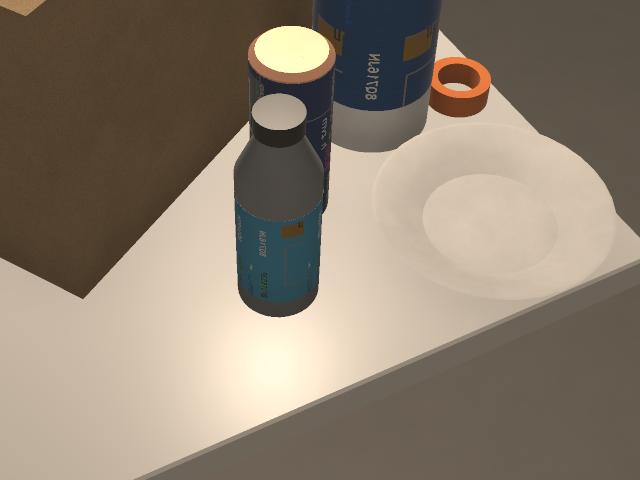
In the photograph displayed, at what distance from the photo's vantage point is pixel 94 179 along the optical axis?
0.661m

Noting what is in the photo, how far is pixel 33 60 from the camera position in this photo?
0.564 metres

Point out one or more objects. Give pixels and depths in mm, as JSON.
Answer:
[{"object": "bottle", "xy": [278, 210], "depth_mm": 629}]

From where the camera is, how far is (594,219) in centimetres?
74.6

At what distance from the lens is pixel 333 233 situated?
751mm

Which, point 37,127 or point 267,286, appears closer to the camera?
point 37,127

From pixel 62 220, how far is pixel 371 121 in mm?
238

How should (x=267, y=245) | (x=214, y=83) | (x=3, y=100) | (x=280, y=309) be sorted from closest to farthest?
(x=3, y=100) → (x=267, y=245) → (x=280, y=309) → (x=214, y=83)

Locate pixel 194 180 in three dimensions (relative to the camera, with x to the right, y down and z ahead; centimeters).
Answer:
(-8.8, -4.2, 78.0)

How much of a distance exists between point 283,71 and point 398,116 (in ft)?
0.496

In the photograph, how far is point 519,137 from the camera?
2.603 ft

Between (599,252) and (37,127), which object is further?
(599,252)

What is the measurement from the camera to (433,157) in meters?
0.785

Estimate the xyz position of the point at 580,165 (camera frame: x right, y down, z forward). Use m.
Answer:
(0.181, -0.052, 0.774)

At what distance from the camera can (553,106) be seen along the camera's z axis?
1786mm

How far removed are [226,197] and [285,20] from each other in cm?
14.2

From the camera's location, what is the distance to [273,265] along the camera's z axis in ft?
2.180

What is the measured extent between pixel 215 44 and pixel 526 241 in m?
0.244
